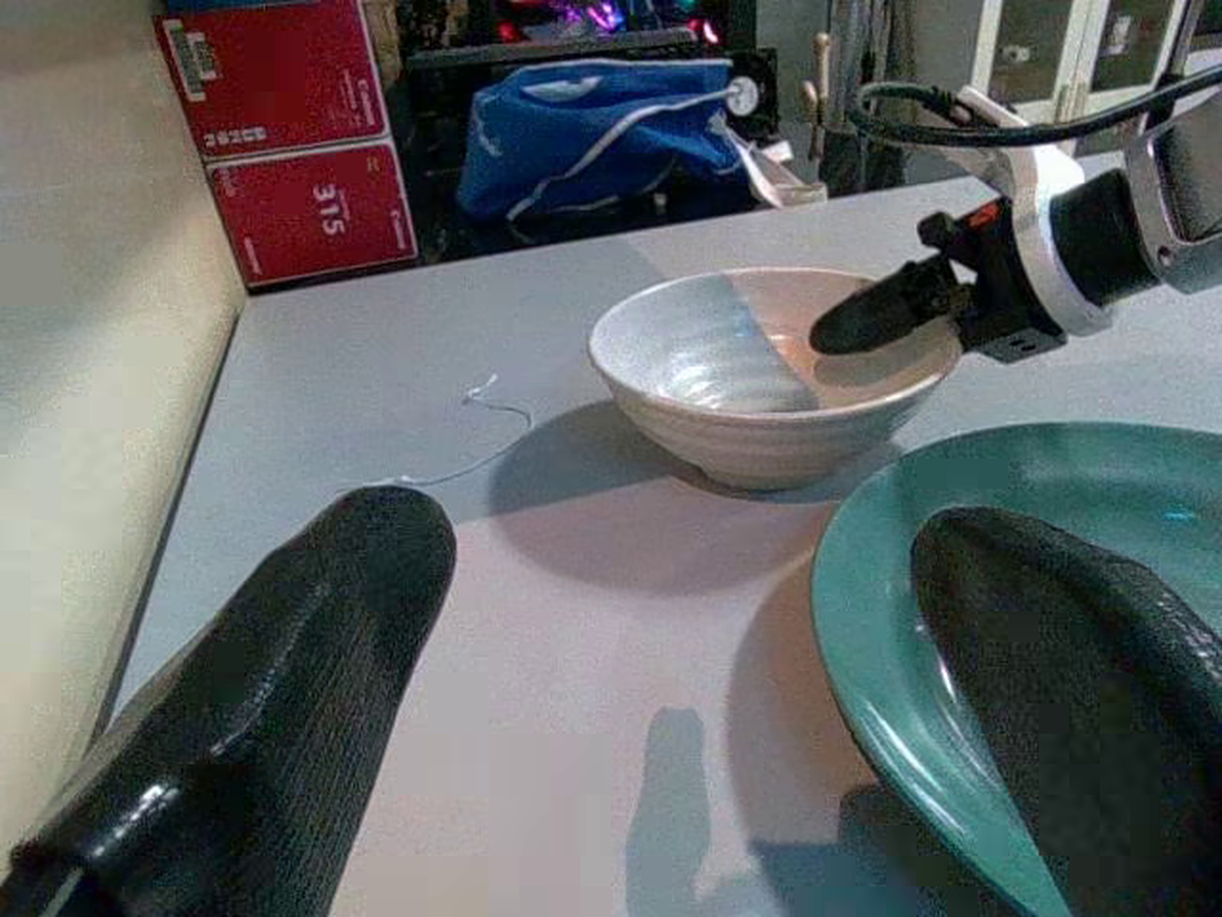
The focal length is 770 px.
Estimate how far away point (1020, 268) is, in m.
0.290
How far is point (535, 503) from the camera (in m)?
0.355
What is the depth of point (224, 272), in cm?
61.7
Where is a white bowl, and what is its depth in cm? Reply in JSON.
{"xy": [707, 358], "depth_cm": 39.8}
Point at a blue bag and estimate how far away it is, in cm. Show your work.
Location: (579, 134)
Endpoints: (468, 150), (724, 113)
Apparent size = sqrt((724 - 468)^2 + (150 - 113)^2) = 259 px
True size: about 25.9 cm
Distance = focal length * true size / apparent size = 770 * 25.9 / 259 = 77.0 cm
